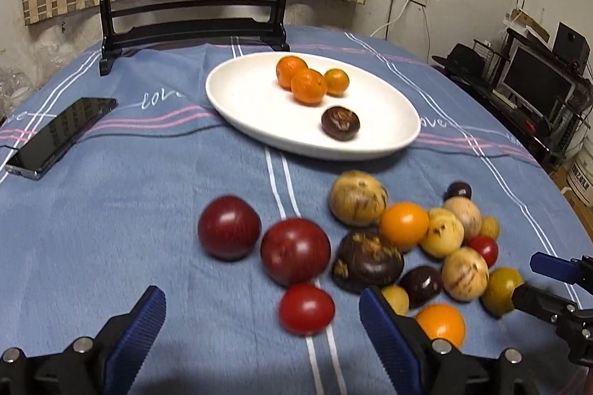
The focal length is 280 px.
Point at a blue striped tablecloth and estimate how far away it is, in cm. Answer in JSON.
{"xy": [78, 220], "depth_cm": 18.7}
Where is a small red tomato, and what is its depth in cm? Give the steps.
Pixel: (305, 309)
Opposite edges: (290, 333), (320, 288)
Apparent size = √((320 − 290)² + (333 − 288)²) = 54 px
True size ≈ 2.9 cm
Depth = focal length × true size ÷ apparent size = 280 × 2.9 ÷ 54 = 15.0 cm
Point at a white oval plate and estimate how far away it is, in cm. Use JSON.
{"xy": [252, 105], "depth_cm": 31.1}
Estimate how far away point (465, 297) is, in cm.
15.1
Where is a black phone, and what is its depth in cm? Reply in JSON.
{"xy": [61, 136], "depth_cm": 25.0}
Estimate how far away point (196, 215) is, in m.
0.200
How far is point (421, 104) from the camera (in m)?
0.376
